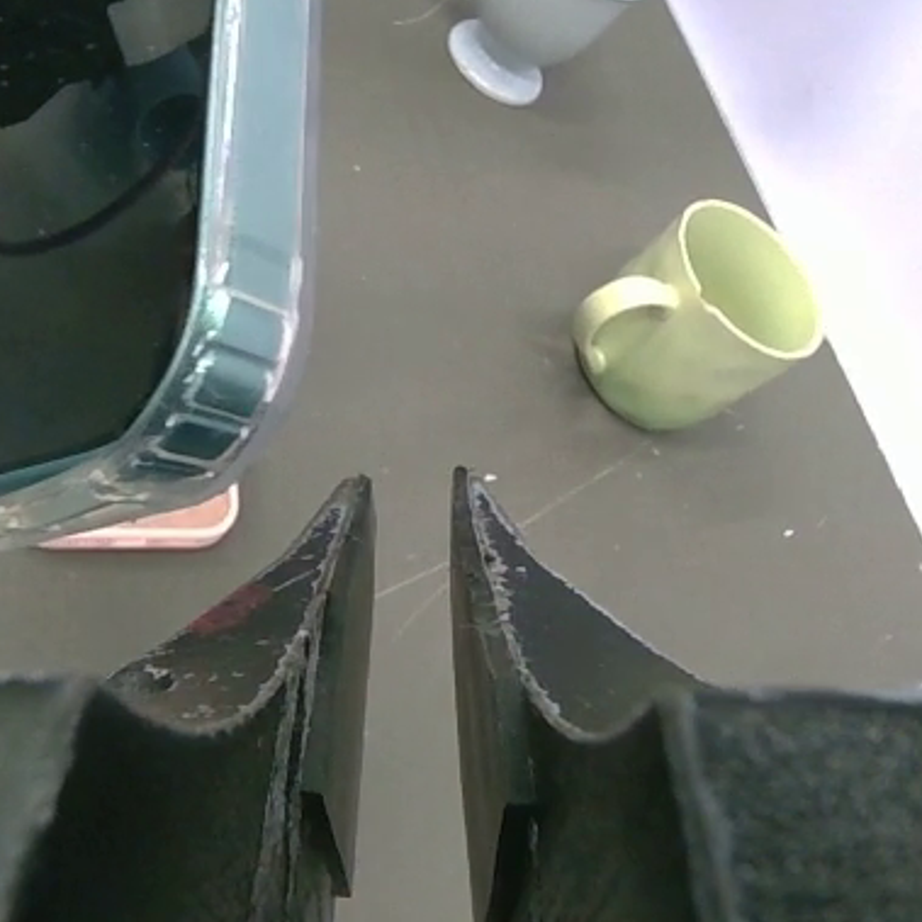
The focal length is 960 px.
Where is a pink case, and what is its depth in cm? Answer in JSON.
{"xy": [203, 526], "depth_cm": 33.4}
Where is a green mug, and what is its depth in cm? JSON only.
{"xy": [711, 312], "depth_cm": 41.0}
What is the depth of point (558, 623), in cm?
9.0
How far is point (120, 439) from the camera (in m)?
0.069
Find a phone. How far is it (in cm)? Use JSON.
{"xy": [62, 305], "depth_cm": 8.4}
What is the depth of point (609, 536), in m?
0.438
